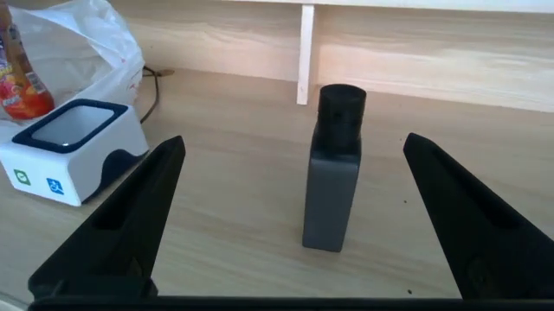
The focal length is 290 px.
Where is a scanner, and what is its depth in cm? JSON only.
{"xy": [60, 160], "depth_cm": 27.4}
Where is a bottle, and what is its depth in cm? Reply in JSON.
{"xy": [331, 199], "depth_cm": 20.7}
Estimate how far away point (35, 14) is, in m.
0.440
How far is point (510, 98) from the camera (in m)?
0.455
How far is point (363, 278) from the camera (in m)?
0.232
